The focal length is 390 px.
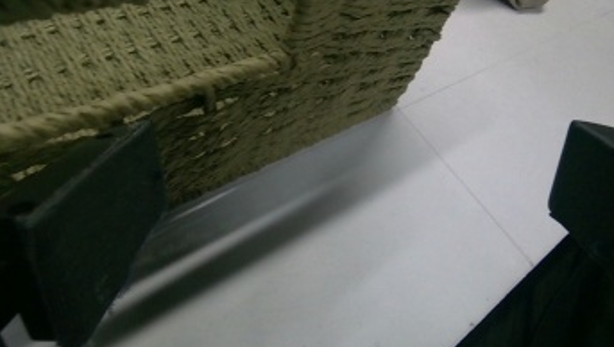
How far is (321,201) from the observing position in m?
0.178

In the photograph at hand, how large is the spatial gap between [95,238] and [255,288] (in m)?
0.092

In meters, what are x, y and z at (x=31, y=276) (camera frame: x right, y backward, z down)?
(-0.038, -0.056, 0.014)

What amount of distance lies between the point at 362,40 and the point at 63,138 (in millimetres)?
98

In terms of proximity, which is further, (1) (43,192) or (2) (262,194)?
(2) (262,194)

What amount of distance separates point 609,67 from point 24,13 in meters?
0.374

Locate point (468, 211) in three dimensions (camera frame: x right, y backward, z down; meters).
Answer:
(0.082, -0.192, 0.020)

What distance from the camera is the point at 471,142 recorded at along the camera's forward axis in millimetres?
217

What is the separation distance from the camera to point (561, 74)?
274mm

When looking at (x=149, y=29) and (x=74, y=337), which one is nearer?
(x=74, y=337)

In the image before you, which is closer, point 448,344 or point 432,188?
point 448,344

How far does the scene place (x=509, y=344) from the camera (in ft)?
0.532

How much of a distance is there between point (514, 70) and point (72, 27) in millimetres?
268

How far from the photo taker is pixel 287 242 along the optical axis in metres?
0.164

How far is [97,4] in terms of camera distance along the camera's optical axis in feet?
0.240

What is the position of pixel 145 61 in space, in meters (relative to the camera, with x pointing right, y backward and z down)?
(-0.078, -0.193, -0.054)

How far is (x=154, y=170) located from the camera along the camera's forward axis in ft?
0.279

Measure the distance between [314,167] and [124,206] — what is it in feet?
0.387

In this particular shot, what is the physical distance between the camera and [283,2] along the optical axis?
240 millimetres

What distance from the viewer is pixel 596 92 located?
0.272m

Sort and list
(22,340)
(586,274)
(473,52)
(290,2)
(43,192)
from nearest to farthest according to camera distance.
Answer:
(43,192) → (22,340) → (586,274) → (290,2) → (473,52)

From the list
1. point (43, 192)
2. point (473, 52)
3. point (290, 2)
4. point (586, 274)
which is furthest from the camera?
point (473, 52)

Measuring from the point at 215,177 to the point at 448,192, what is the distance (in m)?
0.115
